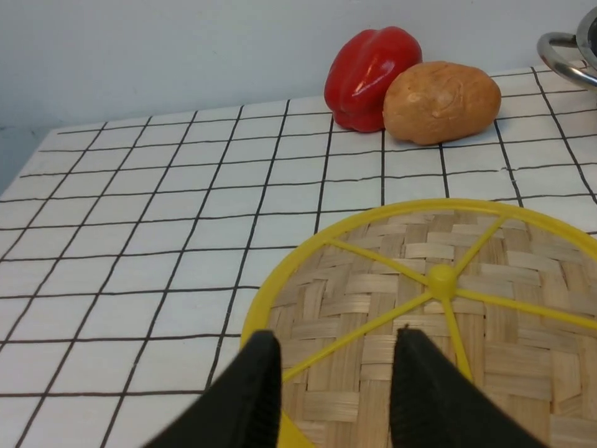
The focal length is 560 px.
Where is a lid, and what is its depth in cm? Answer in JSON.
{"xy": [520, 367], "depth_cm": 25.3}
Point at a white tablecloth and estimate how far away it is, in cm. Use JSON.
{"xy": [129, 231], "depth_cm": 42.3}
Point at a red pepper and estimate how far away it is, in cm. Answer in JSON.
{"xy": [368, 74], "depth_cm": 45.4}
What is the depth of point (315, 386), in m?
0.267
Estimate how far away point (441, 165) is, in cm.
43.2
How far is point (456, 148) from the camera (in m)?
0.449
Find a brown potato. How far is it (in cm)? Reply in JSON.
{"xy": [443, 102], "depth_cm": 42.0}
